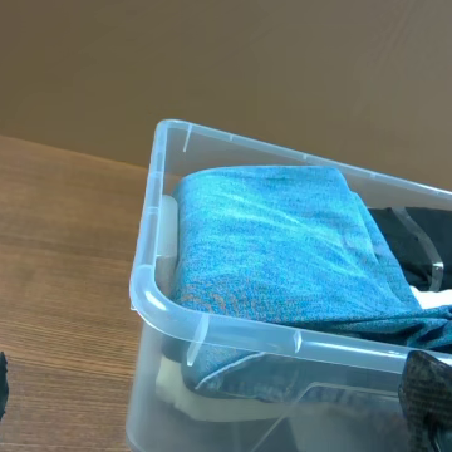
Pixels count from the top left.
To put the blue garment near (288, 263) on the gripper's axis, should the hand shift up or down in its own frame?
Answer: Move the gripper down.
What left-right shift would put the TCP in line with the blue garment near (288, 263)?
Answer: Maybe 5.2 centimetres to the right.
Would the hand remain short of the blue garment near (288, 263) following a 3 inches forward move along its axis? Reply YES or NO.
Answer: YES
